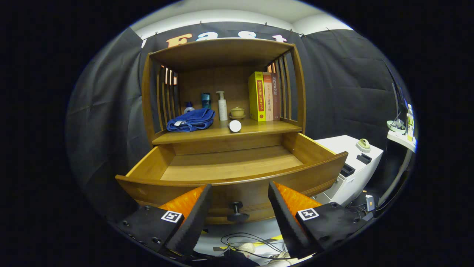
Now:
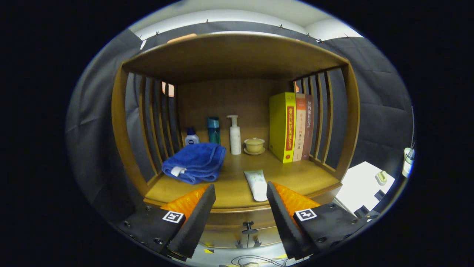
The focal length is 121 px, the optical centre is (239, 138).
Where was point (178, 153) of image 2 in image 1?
[179, 116]
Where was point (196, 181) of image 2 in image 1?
[192, 128]
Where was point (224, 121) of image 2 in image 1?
[214, 95]
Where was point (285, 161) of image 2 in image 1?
[259, 119]
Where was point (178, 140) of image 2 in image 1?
[178, 112]
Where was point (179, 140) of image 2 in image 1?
[179, 112]
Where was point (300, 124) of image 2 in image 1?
[268, 92]
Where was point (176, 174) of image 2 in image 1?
[178, 124]
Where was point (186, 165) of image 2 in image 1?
[185, 119]
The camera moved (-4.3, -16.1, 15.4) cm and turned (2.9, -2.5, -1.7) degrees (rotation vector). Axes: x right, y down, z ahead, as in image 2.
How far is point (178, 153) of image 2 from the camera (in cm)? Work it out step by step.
Match in image 1: (179, 116)
Lens distortion: too large to triangulate
Depth by eye ≈ 37.5 cm
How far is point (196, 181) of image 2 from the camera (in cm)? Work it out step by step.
Match in image 1: (192, 128)
Lens distortion: too large to triangulate
Depth by eye ≈ 29.6 cm
